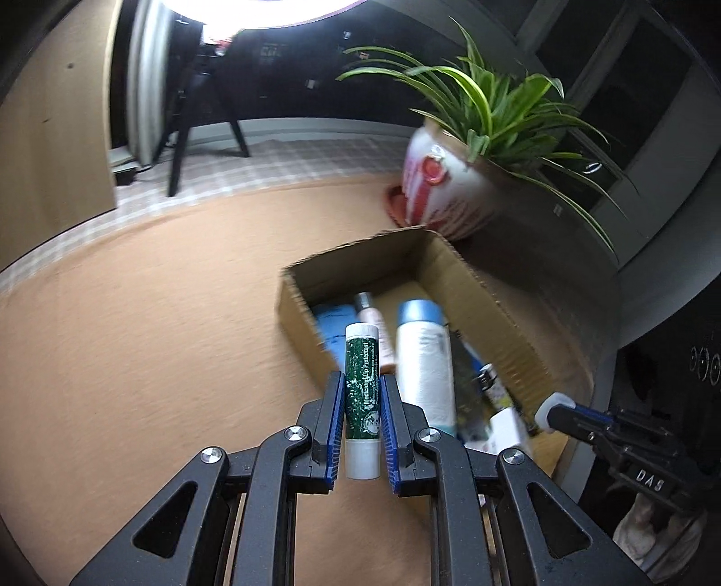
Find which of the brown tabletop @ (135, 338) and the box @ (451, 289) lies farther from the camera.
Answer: The box.
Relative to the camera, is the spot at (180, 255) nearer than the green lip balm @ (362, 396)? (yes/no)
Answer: No.
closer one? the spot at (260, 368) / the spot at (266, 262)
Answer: The spot at (260, 368).
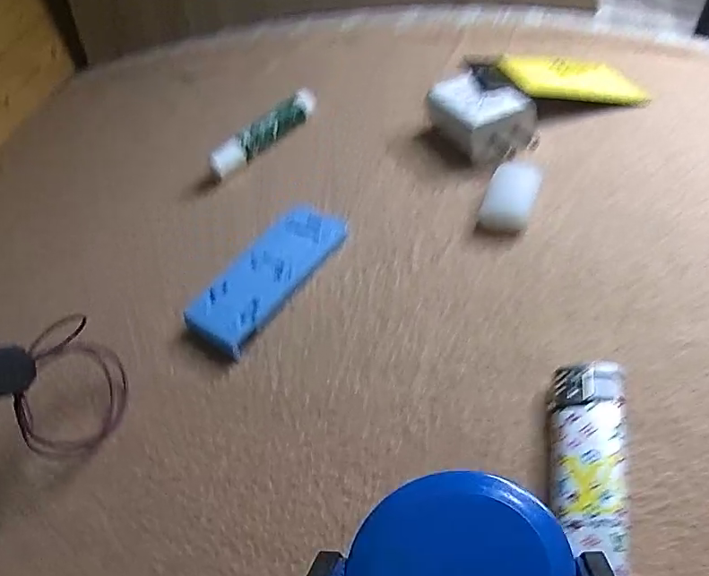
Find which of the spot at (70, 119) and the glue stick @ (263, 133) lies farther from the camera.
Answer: The spot at (70, 119).
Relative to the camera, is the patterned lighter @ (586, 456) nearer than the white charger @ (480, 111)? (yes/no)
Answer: Yes.
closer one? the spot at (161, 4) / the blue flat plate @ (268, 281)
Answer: The blue flat plate @ (268, 281).
